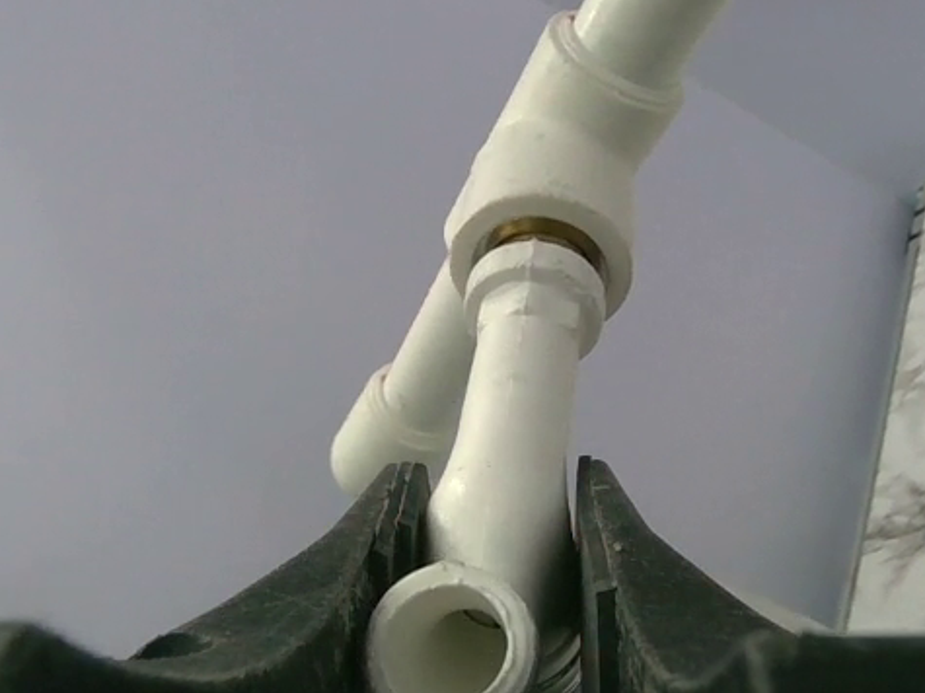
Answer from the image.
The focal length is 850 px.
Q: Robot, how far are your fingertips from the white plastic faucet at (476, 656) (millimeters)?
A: 47 millimeters
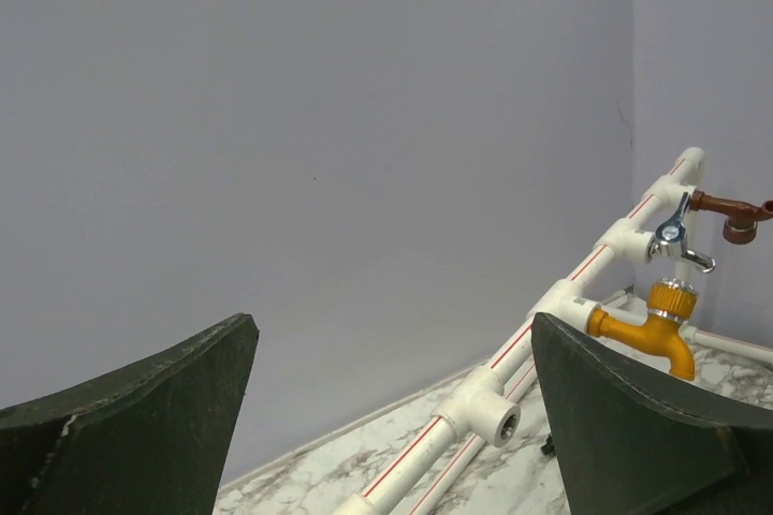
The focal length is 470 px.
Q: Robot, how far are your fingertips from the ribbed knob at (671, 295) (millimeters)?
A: 353 millimeters
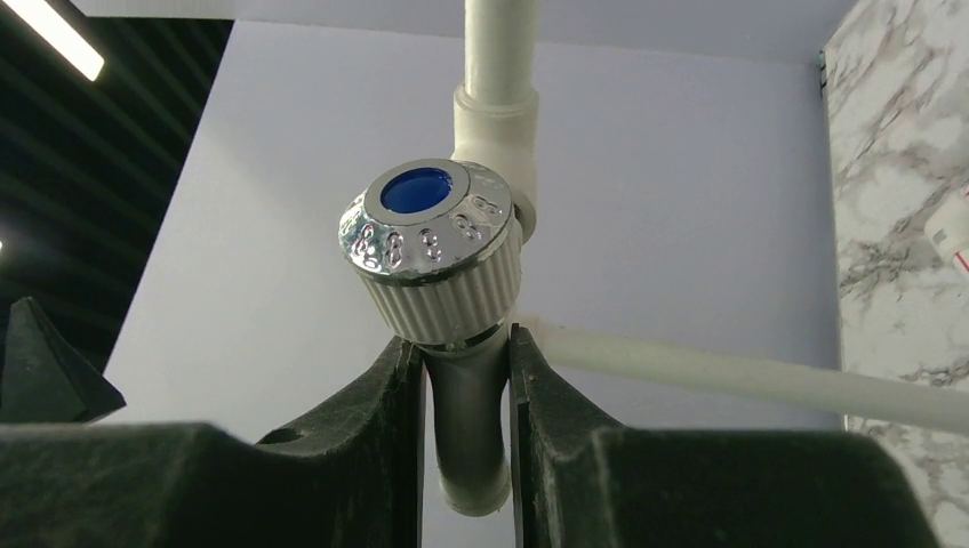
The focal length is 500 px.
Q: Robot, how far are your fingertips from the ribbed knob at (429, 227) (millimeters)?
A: 52 millimeters
